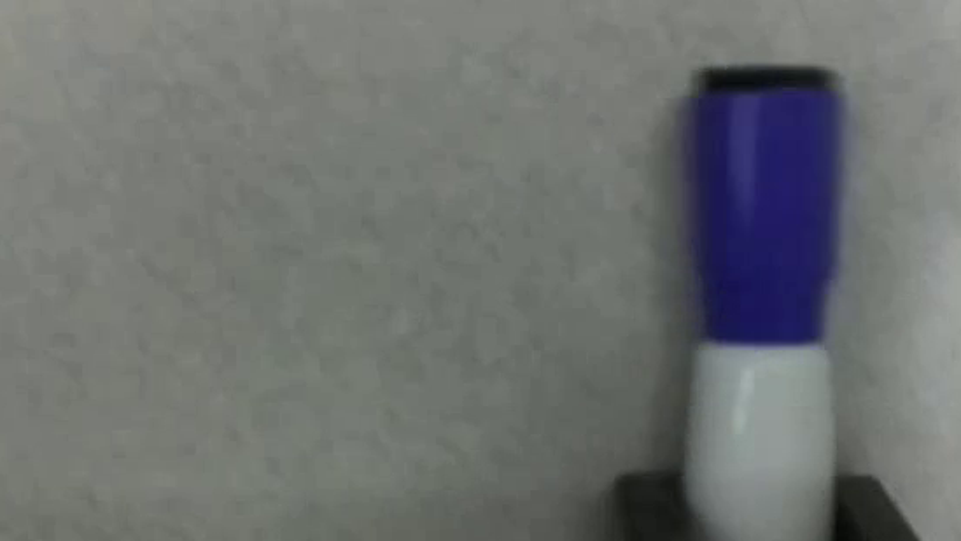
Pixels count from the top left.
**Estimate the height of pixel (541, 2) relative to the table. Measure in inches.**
approximately 0 inches

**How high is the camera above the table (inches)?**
approximately 7 inches

